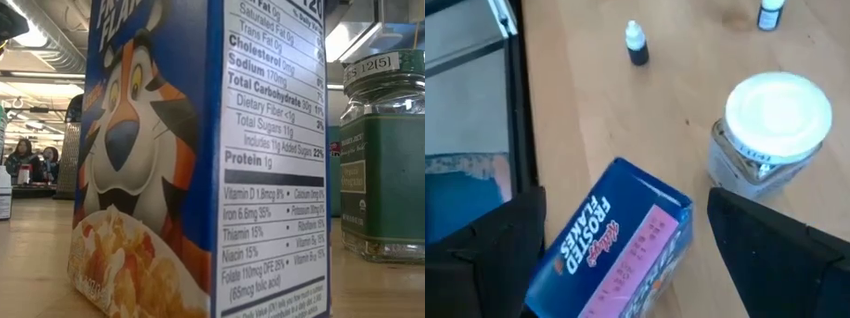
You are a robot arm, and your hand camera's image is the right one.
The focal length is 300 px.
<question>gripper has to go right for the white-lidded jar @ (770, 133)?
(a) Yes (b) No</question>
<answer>a</answer>
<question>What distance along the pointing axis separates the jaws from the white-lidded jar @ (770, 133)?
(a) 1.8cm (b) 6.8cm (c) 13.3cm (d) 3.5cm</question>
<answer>d</answer>
